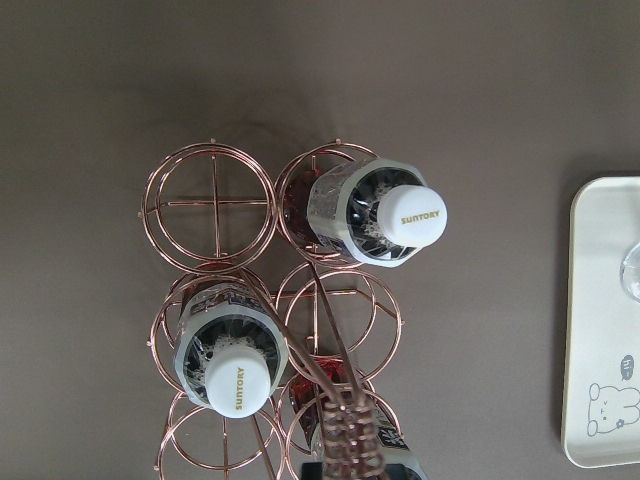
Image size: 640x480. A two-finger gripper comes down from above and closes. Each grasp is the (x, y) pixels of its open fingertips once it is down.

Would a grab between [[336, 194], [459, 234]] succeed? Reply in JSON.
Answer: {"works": true}

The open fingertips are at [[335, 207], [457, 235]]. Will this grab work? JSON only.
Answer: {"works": true}

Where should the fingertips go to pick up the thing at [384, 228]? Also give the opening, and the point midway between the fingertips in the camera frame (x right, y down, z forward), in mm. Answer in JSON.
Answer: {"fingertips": [[348, 258], [439, 166]], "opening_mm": 77, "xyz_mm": [44, -18, 276]}

